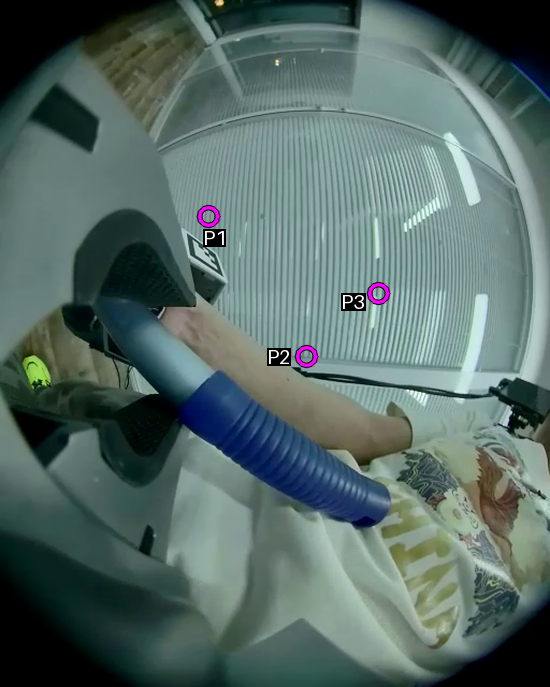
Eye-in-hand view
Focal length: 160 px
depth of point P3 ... 541 mm
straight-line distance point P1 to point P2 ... 757 mm
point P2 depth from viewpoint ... 663 mm
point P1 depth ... 573 mm
